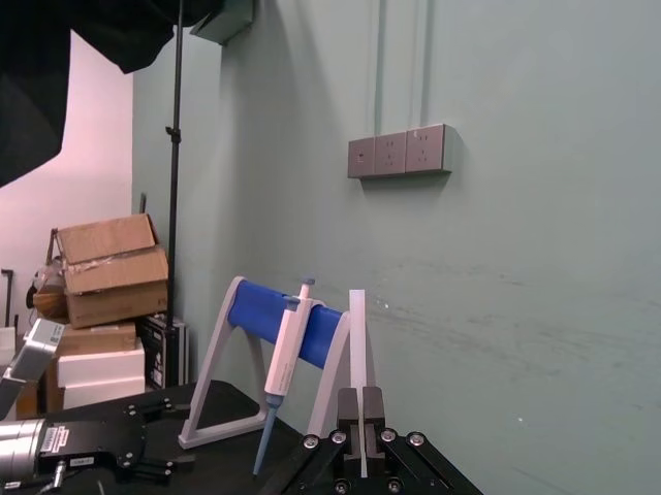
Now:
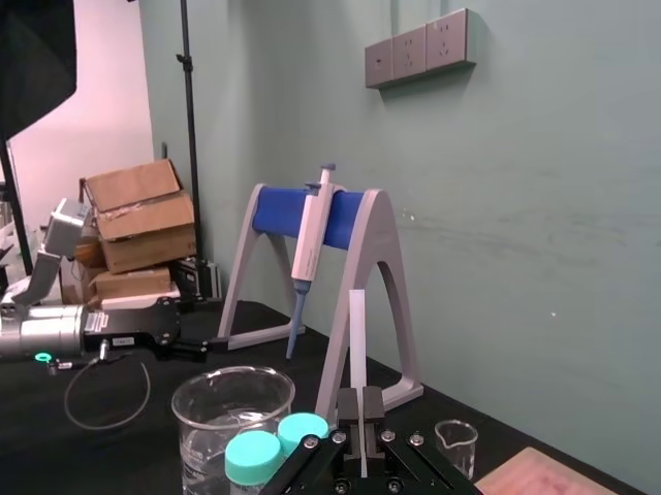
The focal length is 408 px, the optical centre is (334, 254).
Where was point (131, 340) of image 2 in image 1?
[91, 460]
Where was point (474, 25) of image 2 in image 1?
[451, 139]
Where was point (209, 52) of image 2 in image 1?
[198, 117]
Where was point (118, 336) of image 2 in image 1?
[76, 457]
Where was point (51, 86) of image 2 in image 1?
[36, 147]
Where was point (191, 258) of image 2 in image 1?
[160, 315]
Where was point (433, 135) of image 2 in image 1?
[409, 231]
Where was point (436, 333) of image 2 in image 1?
[405, 424]
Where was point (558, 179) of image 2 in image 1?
[525, 290]
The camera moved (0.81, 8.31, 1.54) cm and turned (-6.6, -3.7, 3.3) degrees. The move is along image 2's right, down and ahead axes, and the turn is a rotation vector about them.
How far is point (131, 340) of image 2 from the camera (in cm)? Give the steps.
In image 1: (91, 460)
Lens distortion: small
Corrected for the turn = (91, 460) rotated by (6.6, 3.7, -3.3) degrees = (146, 410)
Shift in y = 410 - 340 = 70 px
Pixels from centre = 410 - 254 = 156 px
Depth = (focal length * move down - pixels from centre * move ahead) / shift = (408 * 8.31 - 156 * 1.54) / 70 = (3390.48 - 240.24) / 70 = 3150.24 / 70 = 45.0 cm
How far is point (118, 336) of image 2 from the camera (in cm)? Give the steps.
In image 1: (76, 457)
Lens distortion: small
Corrected for the turn = (76, 457) rotated by (6.6, 3.7, -3.3) degrees = (132, 408)
Shift in y = 408 - 336 = 72 px
Pixels from centre = 408 - 254 = 154 px
Depth = (focal length * move down - pixels from centre * move ahead) / shift = (408 * 8.31 - 154 * 1.54) / 72 = (3390.48 - 237.16) / 72 = 3153.32 / 72 = 43.8 cm
